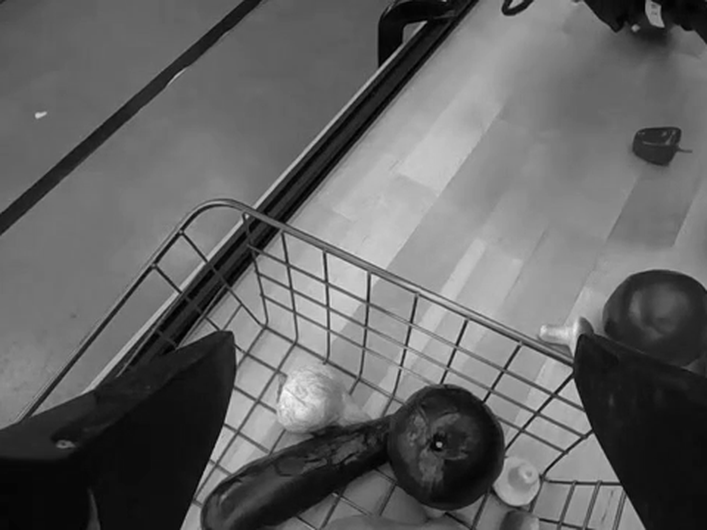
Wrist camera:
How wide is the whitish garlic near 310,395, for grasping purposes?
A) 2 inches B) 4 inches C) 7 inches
A
